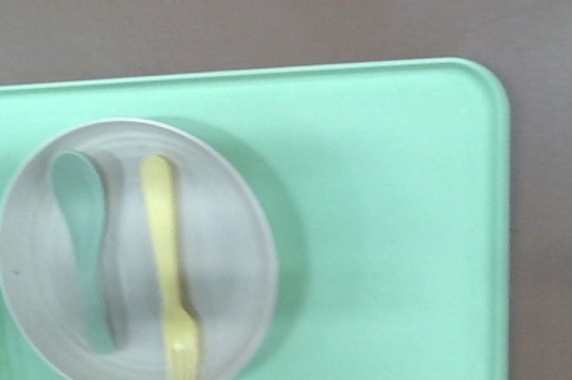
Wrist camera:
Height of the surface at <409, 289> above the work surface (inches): 0
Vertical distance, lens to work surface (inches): 14
